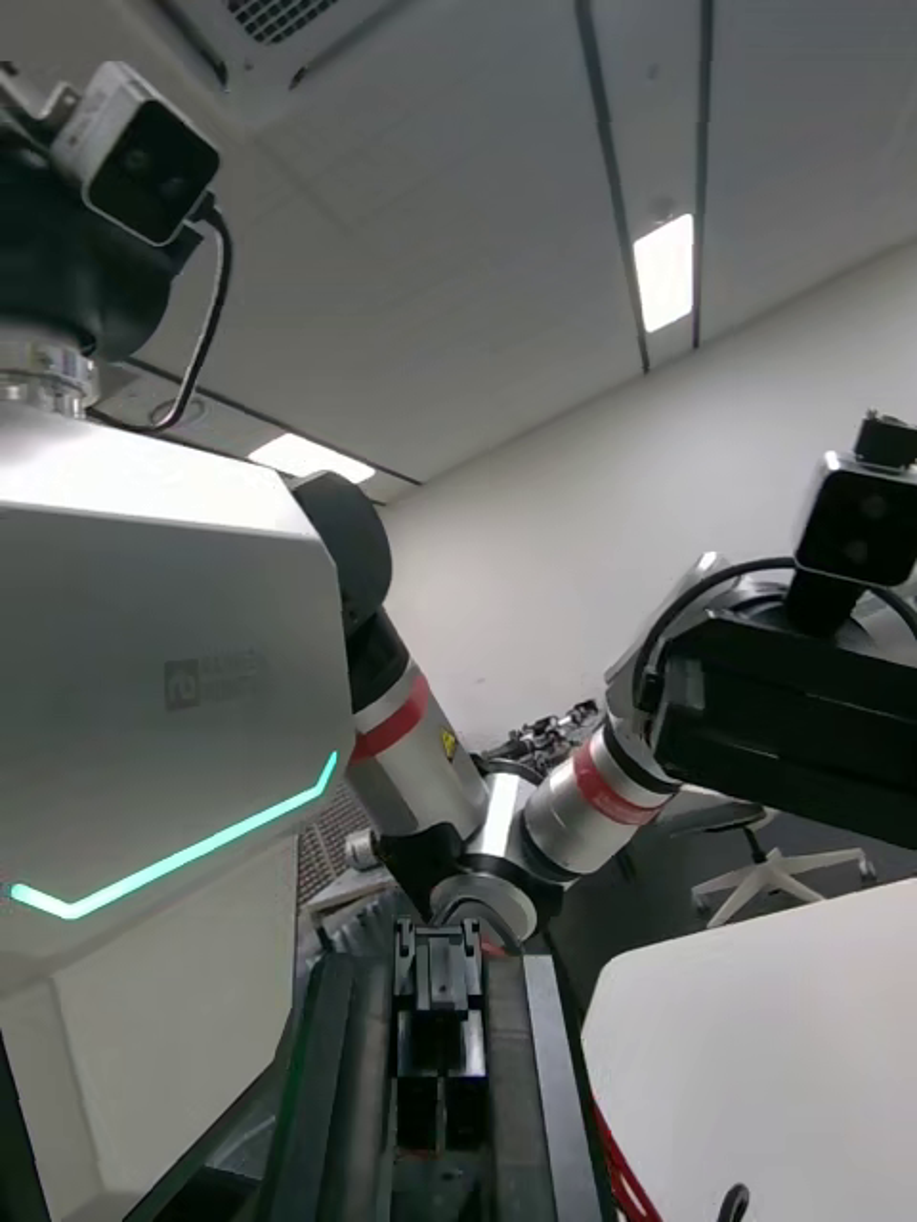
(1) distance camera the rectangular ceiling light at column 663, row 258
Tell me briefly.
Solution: Roughly 3476 millimeters from the viewpoint.
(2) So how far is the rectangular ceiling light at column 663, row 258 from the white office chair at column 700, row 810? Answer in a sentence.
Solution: My estimate is 2498 millimeters.
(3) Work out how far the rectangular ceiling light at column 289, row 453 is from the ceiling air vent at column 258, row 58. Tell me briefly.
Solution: roughly 2384 millimeters
